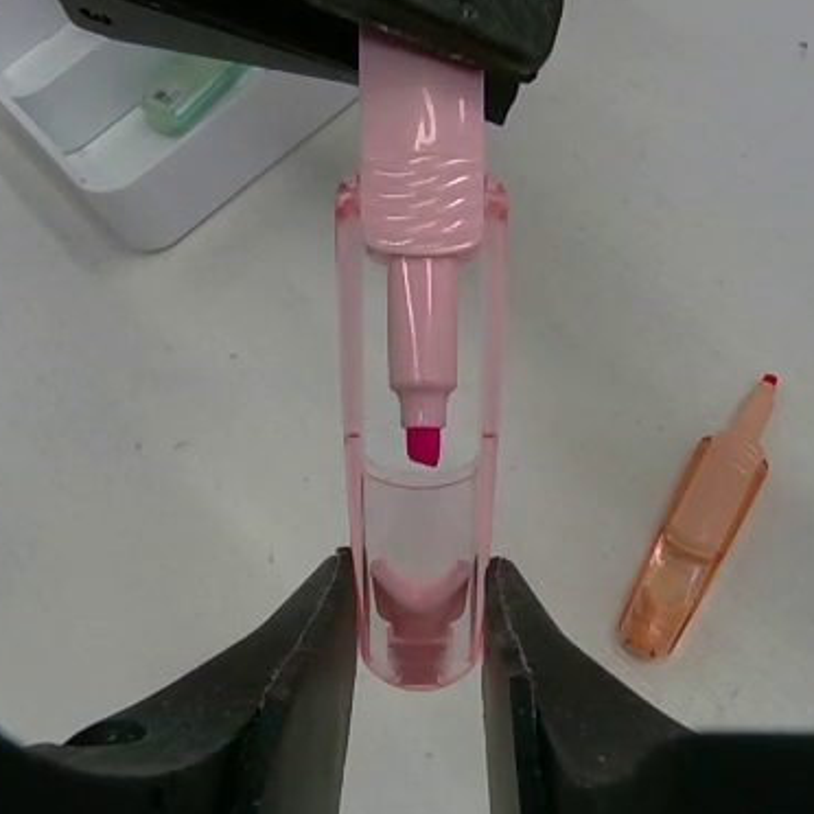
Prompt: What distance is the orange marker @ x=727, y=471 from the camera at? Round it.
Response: 12in

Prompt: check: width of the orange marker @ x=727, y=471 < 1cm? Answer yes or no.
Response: No

